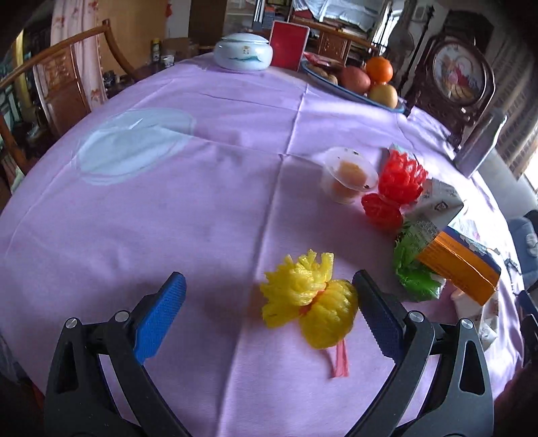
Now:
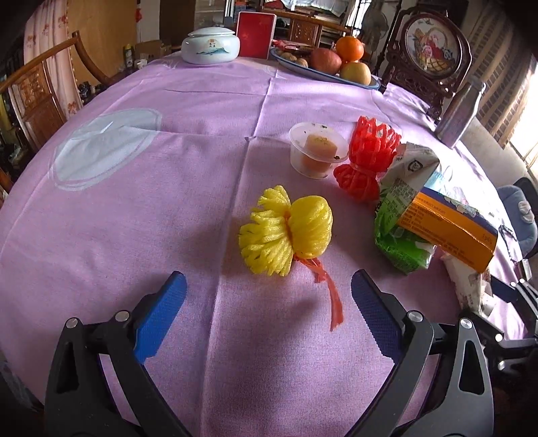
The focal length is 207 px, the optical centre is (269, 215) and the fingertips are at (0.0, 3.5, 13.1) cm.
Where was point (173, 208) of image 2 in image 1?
[204, 220]
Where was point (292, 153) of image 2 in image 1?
[323, 176]
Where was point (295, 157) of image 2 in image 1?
[327, 181]
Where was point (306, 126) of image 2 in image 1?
[339, 152]
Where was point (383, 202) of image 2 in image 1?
[406, 234]
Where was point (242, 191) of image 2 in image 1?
[276, 210]
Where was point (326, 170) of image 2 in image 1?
[354, 196]
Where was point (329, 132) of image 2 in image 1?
[360, 159]
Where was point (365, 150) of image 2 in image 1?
[394, 183]
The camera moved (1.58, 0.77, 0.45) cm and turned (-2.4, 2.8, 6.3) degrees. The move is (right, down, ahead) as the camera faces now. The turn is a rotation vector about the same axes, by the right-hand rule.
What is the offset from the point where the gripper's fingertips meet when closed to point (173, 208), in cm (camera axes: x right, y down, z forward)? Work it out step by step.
Same point in image 1: (204, 220)
Lens distortion: too large to triangulate
Estimated depth ≈ 13.7 cm
Right of the camera ≈ -6.9 cm
Down from the camera ≈ -0.5 cm
Offset = (right, down, depth) − fingertips = (-6.9, -0.5, 13.7) − (0.0, 3.5, 13.1) = (-6.9, -4.0, 0.6) cm
Between the fingers? no
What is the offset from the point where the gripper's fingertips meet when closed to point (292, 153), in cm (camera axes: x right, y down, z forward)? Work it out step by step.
Same point in image 1: (323, 176)
Lens distortion: too large to triangulate
Estimated depth ≈ 17.7 cm
Right of the camera ≈ 2.0 cm
Down from the camera ≈ -5.5 cm
Offset = (right, down, depth) − fingertips = (2.0, -5.5, 17.7) − (0.0, 3.5, 13.1) = (2.0, -9.0, 4.6) cm
Between the fingers? no
